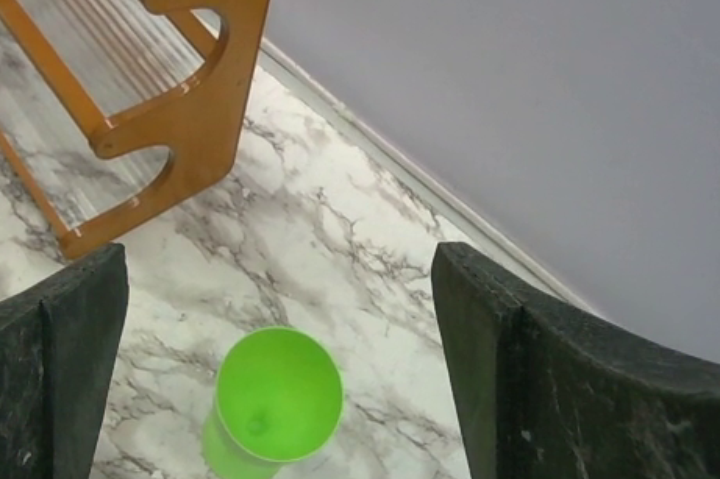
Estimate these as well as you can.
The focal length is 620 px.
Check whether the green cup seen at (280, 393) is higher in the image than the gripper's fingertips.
No.
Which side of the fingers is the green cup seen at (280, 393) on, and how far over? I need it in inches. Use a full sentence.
Laterally, the green cup seen at (280, 393) lies away from the gripper tips by 0.5 inches to the left.
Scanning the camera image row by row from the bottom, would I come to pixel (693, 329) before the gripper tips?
Yes.
